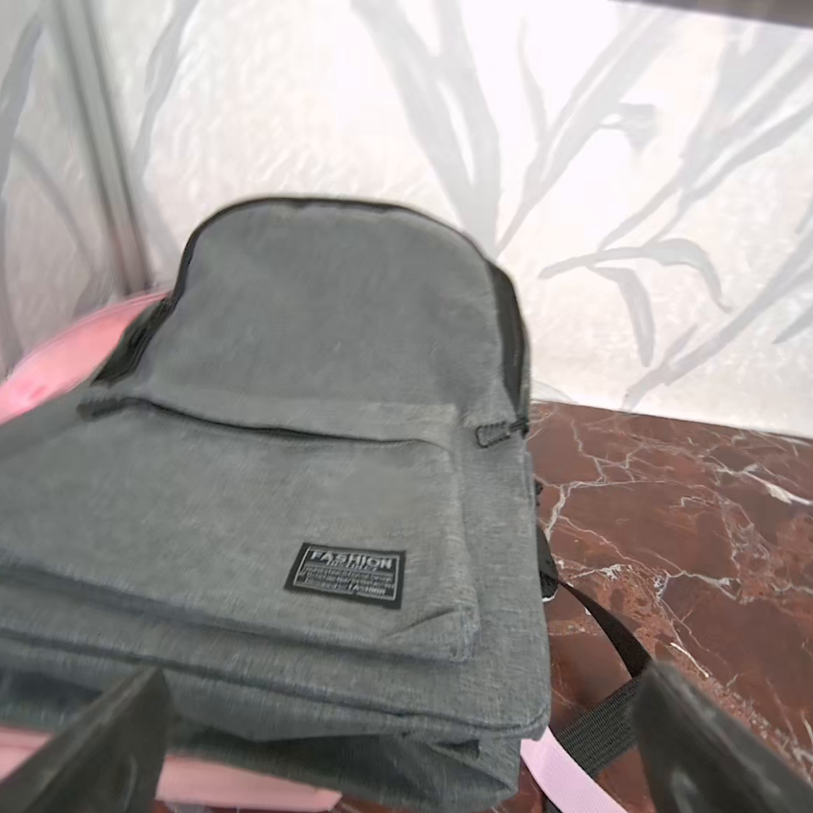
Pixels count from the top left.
Prompt: When adding a border on one side to centre the grey fabric at column 87, row 547, which side is left without a border, left or right?
Response: Right.

Prompt: Would the grey fabric at column 87, row 547 have to move rightward in the picture to reach its centre?
Response: Yes.

